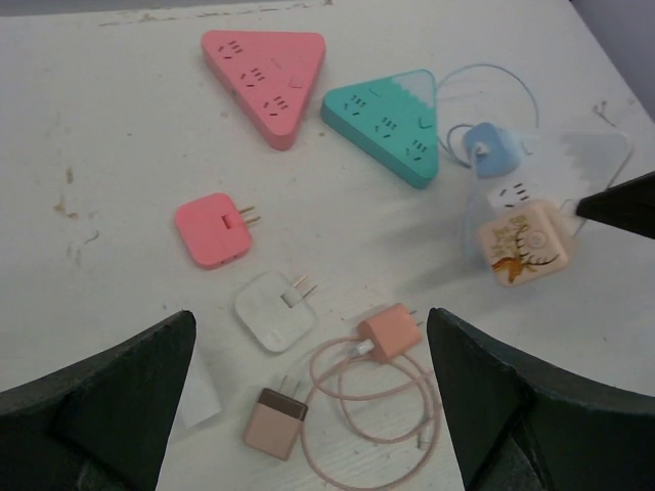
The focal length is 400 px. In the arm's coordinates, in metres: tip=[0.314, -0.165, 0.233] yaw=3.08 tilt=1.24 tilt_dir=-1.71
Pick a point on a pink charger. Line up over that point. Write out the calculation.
Pink charger: at (215, 232)
Spot straight below the gripper: (265, 369)
Offset right in the picture ≈ -0.055 m
Offset up in the picture ≈ 0.118 m
Picture right, in the arm's axes = (cos(yaw), sin(yaw)) = (cos(3.08), sin(3.08)) = (-0.998, 0.062)
Picture up, in the arm's axes = (-sin(yaw), cos(yaw)) = (-0.062, -0.998)
Move = offset right · picture right + offset up · picture up = -0.055 · (-0.998, 0.062) + 0.118 · (-0.062, -0.998) = (0.048, -0.121) m
New position = tip + move = (0.314, -0.165) + (0.048, -0.121) = (0.362, -0.286) m
Distance to move = √(0.048² + (-0.121)²) = 0.130 m
Lined up already (within 0.02 m)? 0.130 ≥ 0.02, so no
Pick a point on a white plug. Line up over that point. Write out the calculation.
White plug: at (276, 312)
Spot straight below the gripper: (265, 369)
Offset right in the picture ≈ 0.005 m
Offset up in the picture ≈ 0.047 m
Picture right, in the arm's axes = (cos(yaw), sin(yaw)) = (cos(3.08), sin(3.08)) = (-0.998, 0.062)
Picture up, in the arm's axes = (-sin(yaw), cos(yaw)) = (-0.062, -0.998)
Move = offset right · picture right + offset up · picture up = 0.005 · (-0.998, 0.062) + 0.047 · (-0.062, -0.998) = (-0.008, -0.047) m
New position = tip + move = (0.314, -0.165) + (-0.008, -0.047) = (0.306, -0.212) m
Distance to move = √((-0.008)² + (-0.047)²) = 0.048 m
Lined up already (within 0.02 m)? 0.048 ≥ 0.02, so no
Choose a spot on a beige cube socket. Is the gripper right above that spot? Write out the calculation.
Beige cube socket: at (528, 244)
Spot straight below the gripper: (265, 369)
Offset right in the picture ≈ 0.179 m
Offset up in the picture ≈ 0.082 m
Picture right, in the arm's axes = (cos(yaw), sin(yaw)) = (cos(3.08), sin(3.08)) = (-0.998, 0.062)
Picture up, in the arm's axes = (-sin(yaw), cos(yaw)) = (-0.062, -0.998)
Move = offset right · picture right + offset up · picture up = 0.179 · (-0.998, 0.062) + 0.082 · (-0.062, -0.998) = (-0.184, -0.071) m
New position = tip + move = (0.314, -0.165) + (-0.184, -0.071) = (0.130, -0.236) m
Distance to move = √((-0.184)² + (-0.071)²) = 0.197 m
Lined up (within 0.02 m)? 0.197 ≥ 0.02, so no
